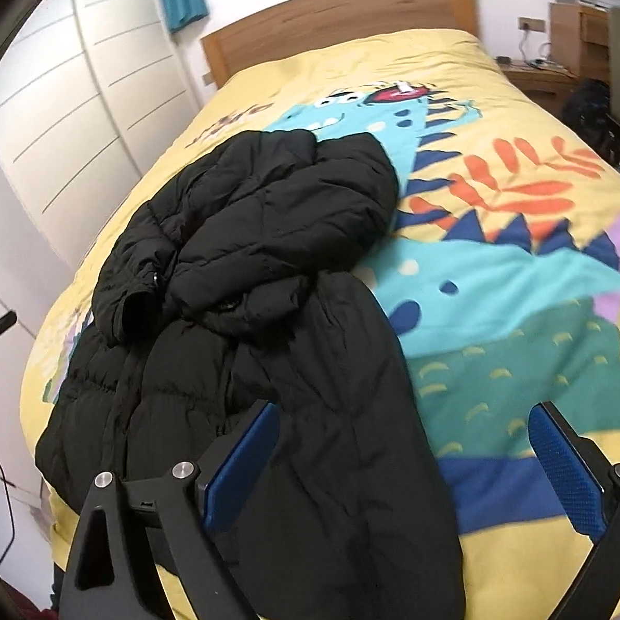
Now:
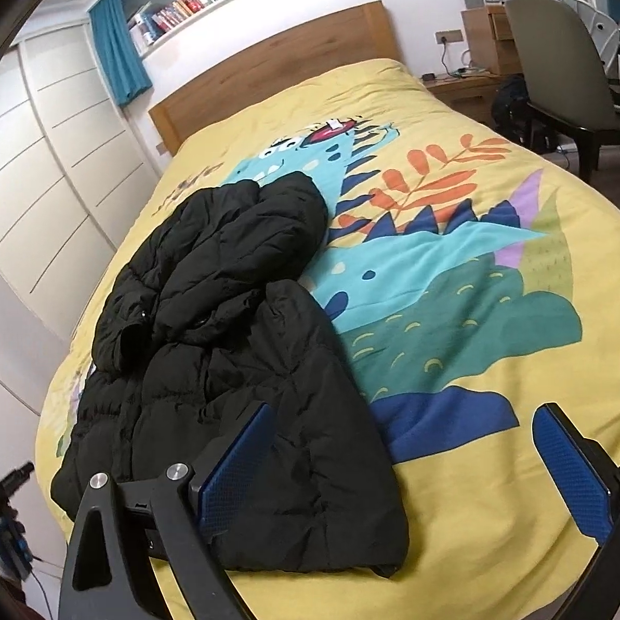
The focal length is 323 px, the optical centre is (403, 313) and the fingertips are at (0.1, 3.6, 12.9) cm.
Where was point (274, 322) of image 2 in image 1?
[328, 333]
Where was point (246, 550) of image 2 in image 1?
[283, 609]
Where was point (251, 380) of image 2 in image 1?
[288, 403]
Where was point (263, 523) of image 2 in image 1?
[309, 594]
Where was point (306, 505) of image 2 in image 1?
[359, 582]
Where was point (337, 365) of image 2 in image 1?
[403, 403]
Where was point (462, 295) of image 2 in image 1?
[559, 346]
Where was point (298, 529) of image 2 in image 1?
[347, 606]
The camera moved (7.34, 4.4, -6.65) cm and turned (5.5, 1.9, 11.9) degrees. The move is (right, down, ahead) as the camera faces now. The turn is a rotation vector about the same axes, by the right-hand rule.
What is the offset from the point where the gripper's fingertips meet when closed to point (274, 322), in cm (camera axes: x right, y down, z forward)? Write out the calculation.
In image 1: (328, 333)
Lens distortion: small
With the camera's turn undone = (328, 333) rotated by (-5.5, -1.9, -11.9) degrees = (325, 381)
Shift in y = 381 − 322 = 59 px
Pixels from centre = 381 − 313 = 68 px
Depth = (focal length × move down − pixels from centre × move ahead) / shift = (323 × 4.4 − 68 × (-6.65)) / 59 = (1421.2 − (-452.2)) / 59 = 1873.4 / 59 = 31.8 cm
Right of the camera ≈ -13.5 cm
Down from the camera ≈ 0.9 cm
From the fingertips = (right, down, depth) − fingertips = (-13.5, 0.9, 31.8) − (0.1, 3.6, 12.9) = (-13.6, -2.7, 18.9) cm
Would closing now pinch that exact spot? no
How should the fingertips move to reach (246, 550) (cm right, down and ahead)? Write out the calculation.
In image 1: (283, 609)
Lens distortion: too large to triangulate
Estimated depth ≈ 17.8 cm
Right of the camera ≈ -12.4 cm
Down from the camera ≈ 18.6 cm
From the fingertips = (right, down, depth) − fingertips = (-12.4, 18.6, 17.8) − (0.1, 3.6, 12.9) = (-12.5, 15.0, 4.9) cm
Would closing now pinch that exact spot? no
